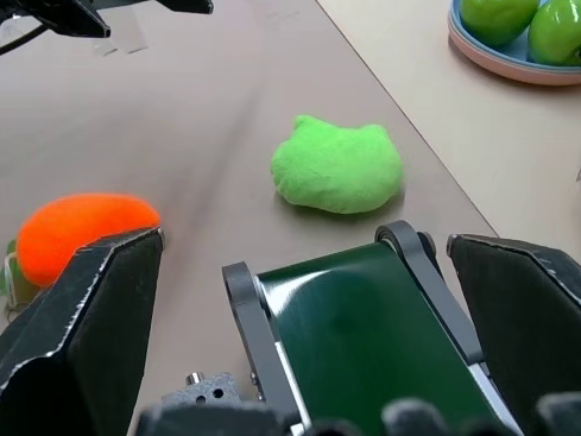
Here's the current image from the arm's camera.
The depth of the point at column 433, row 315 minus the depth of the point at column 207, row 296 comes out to -6.2 centimetres.
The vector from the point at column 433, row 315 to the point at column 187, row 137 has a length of 27.1 centimetres.
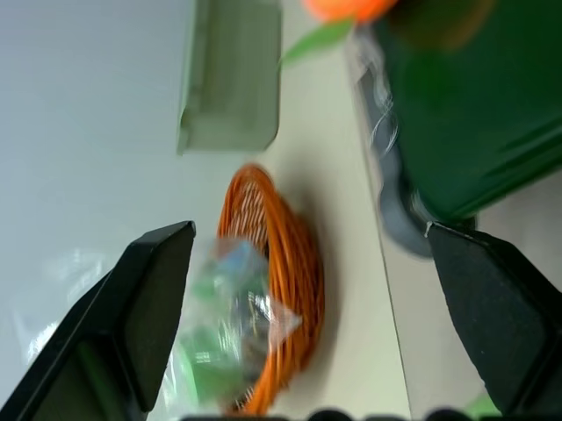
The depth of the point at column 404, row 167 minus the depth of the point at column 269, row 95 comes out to -37.1 centimetres.
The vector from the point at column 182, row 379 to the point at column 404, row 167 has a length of 28.7 centimetres.
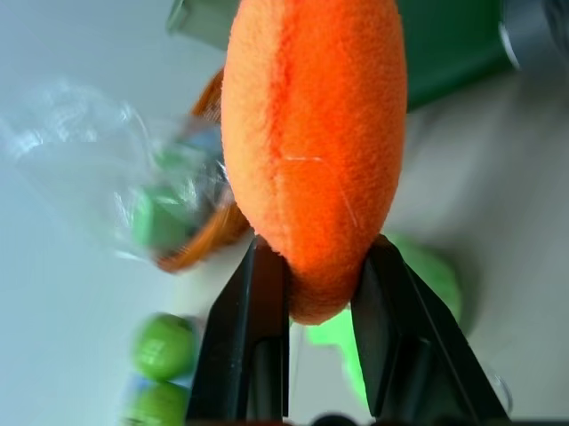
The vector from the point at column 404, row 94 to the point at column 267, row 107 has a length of 2.8 centimetres.
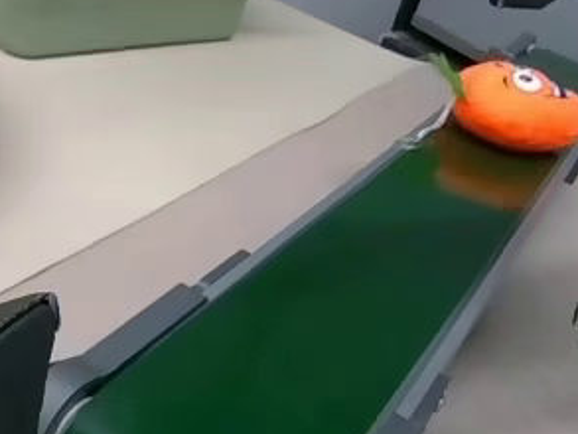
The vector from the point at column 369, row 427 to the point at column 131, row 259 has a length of 19.5 centimetres.
